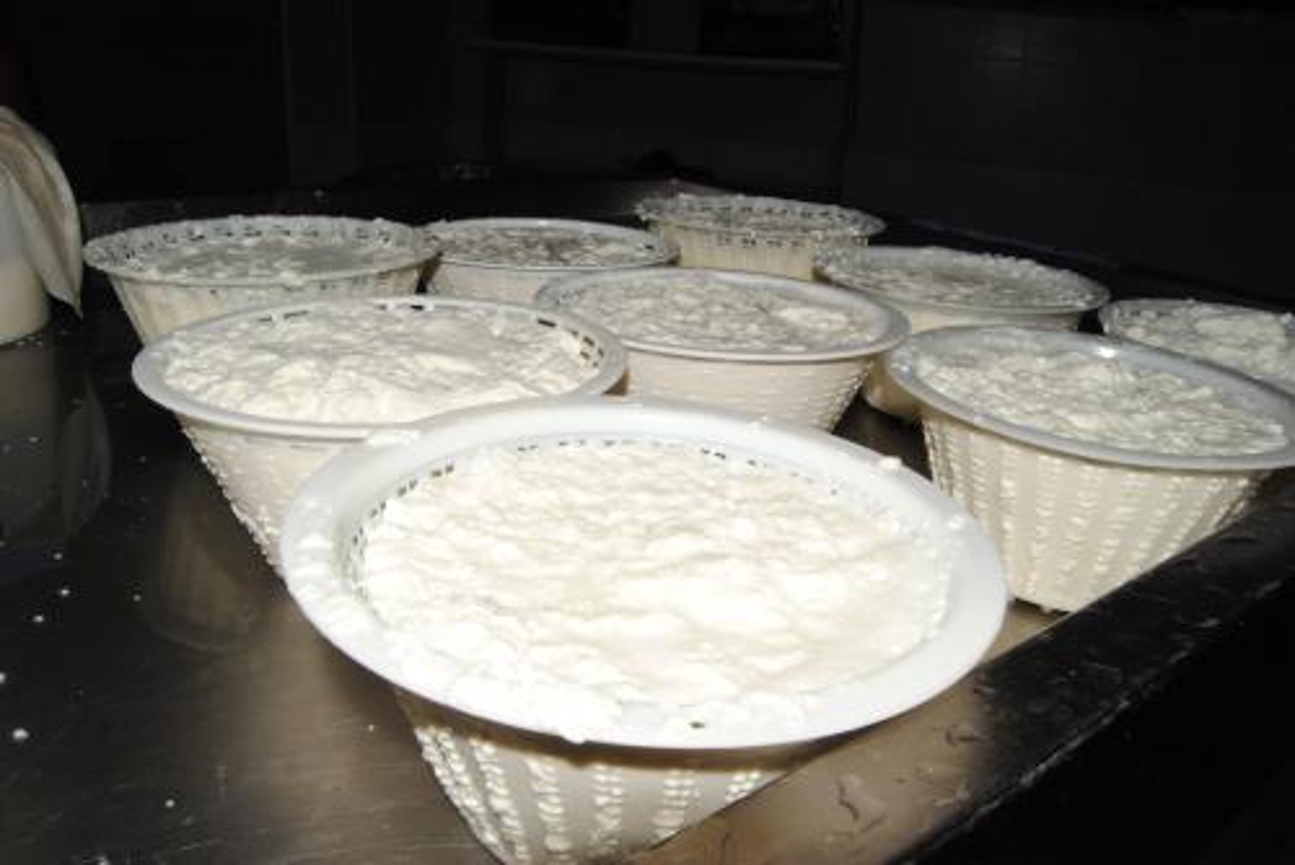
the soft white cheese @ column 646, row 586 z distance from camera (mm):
433
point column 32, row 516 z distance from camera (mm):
627
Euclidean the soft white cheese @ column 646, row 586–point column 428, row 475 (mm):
82
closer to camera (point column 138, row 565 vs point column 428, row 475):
point column 428, row 475
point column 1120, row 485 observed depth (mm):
562
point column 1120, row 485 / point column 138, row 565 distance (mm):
366
